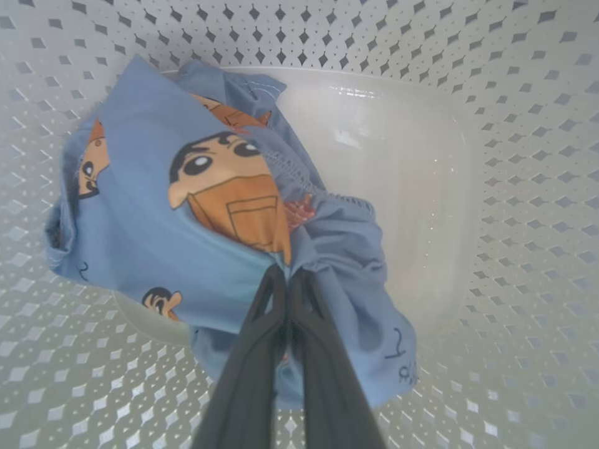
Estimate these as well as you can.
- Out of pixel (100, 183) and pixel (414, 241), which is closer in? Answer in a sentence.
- Of pixel (100, 183) and pixel (414, 241), nearest the camera position is pixel (100, 183).
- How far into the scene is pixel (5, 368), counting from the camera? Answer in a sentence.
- The distance from the camera to pixel (5, 368) comes out to 119 mm.
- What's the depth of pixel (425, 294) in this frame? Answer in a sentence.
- As far as I can tell, pixel (425, 294) is 196 mm from the camera.
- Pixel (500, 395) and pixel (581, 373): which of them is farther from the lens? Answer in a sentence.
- Comparing pixel (500, 395) with pixel (581, 373), the object at greater depth is pixel (500, 395).
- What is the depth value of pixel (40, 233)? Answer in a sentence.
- The distance from the camera to pixel (40, 233) comes out to 132 mm.
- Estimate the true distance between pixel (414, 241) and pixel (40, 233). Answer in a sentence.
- The direct distance between pixel (414, 241) and pixel (40, 233) works out to 197 mm.
